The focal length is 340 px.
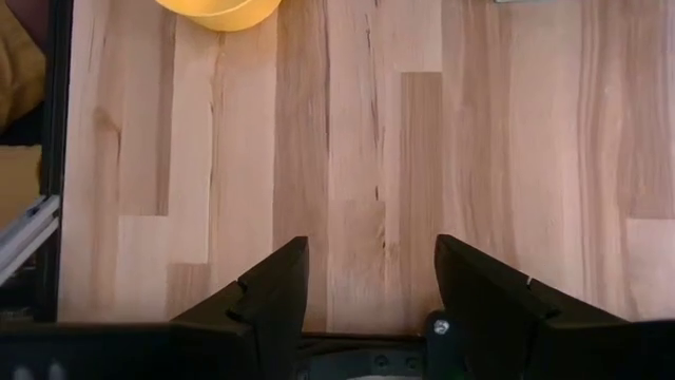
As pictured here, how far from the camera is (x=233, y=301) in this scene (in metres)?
0.065

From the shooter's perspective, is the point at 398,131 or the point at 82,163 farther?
the point at 82,163

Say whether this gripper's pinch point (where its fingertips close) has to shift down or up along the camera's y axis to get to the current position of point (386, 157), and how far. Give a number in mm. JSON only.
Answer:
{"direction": "up", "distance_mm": 44}

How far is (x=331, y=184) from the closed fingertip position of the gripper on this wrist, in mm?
162

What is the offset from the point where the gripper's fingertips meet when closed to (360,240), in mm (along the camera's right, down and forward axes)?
(3, 19, 155)

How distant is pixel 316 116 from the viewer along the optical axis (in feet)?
0.894

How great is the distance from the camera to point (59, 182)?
28.7 centimetres

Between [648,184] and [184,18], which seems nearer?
[648,184]

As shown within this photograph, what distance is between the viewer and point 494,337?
0.236 ft

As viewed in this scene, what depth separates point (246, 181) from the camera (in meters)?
0.274

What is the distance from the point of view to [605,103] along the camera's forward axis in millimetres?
254

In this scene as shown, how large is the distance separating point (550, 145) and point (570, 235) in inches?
2.72

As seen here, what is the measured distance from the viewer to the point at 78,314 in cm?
28.0

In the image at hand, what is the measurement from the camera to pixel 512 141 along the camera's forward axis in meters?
0.259

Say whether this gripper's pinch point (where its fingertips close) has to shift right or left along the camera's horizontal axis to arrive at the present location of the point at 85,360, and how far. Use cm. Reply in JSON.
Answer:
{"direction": "left", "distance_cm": 3.8}

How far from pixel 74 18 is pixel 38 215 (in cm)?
17.2

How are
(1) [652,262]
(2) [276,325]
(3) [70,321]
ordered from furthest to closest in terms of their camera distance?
(3) [70,321], (1) [652,262], (2) [276,325]

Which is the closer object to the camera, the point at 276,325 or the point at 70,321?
the point at 276,325

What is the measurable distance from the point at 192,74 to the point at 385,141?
17.0 cm

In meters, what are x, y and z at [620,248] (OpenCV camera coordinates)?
(0.204, 0.042, 0.248)

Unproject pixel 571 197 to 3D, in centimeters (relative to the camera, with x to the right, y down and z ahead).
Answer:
(17.0, 0.5, 25.3)

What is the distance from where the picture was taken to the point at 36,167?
0.302m

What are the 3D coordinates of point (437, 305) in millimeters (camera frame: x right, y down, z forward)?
(71, 86, 256)

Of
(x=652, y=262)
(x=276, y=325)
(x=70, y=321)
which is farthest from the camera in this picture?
(x=70, y=321)

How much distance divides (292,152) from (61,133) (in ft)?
0.666

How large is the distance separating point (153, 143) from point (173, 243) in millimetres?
85

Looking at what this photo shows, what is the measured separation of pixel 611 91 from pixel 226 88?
0.981 feet
